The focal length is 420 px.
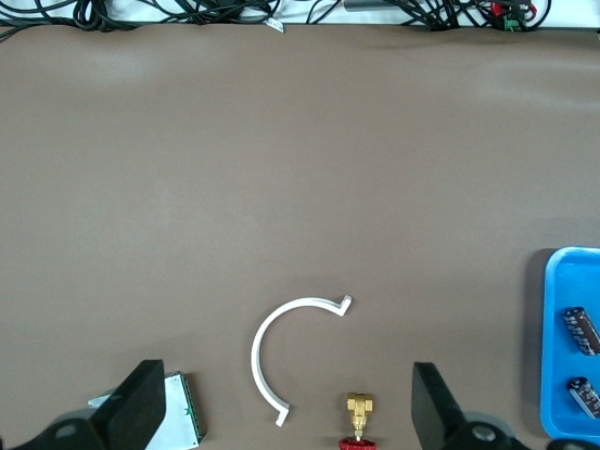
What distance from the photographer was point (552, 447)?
9.6cm

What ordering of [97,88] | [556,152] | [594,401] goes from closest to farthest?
[594,401]
[556,152]
[97,88]

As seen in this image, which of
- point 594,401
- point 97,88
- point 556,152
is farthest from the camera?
point 97,88

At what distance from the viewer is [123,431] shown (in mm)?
120

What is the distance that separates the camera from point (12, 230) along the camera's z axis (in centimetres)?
63.0

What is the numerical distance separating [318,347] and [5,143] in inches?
21.77

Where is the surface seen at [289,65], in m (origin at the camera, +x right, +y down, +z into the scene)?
(-0.016, -0.238, 0.627)

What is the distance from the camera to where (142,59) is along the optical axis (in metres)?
0.639

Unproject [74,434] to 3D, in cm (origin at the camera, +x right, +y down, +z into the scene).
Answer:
(-5.6, 5.2, 10.5)

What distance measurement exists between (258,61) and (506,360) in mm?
563

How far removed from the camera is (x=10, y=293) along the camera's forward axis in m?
0.623

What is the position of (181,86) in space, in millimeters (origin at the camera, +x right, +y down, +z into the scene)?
(-176, -207, 633)

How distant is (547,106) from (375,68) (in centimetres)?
25.8

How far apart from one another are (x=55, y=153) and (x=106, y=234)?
0.146 m

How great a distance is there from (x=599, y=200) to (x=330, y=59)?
44.3 centimetres

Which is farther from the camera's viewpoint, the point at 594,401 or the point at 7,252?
the point at 7,252

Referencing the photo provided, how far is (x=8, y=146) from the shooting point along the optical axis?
639mm

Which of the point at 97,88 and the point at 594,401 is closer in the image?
the point at 594,401

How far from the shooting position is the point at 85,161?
2.074 feet

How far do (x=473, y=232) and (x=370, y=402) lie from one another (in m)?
0.279

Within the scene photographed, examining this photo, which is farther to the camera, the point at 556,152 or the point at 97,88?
the point at 97,88

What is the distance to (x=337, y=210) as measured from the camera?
0.608 m

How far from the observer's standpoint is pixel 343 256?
60.2 cm
